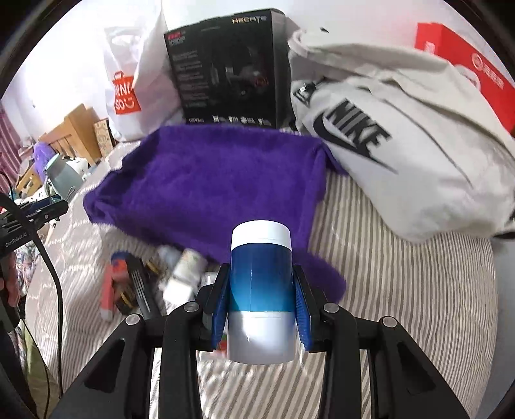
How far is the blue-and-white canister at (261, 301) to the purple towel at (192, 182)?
10 inches

